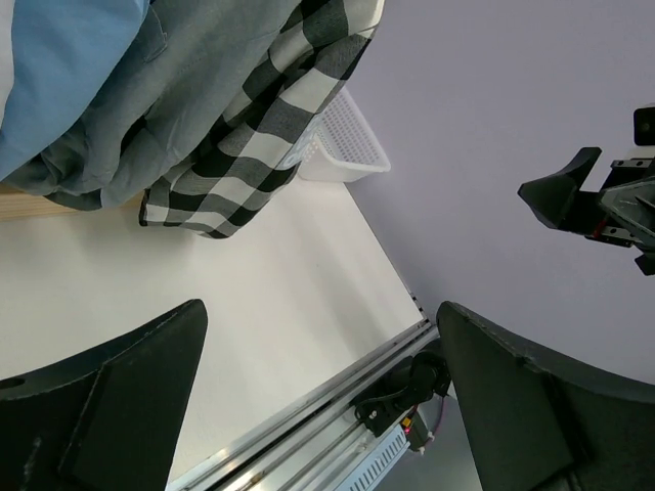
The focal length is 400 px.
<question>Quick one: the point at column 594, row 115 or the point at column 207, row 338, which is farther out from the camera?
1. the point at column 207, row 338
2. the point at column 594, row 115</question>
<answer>2</answer>
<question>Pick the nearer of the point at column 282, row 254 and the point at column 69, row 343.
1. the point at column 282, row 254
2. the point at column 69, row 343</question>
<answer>2</answer>
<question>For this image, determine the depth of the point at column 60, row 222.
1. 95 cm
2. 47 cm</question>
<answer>2</answer>
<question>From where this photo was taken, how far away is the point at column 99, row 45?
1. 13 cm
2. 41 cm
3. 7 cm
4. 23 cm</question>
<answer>4</answer>
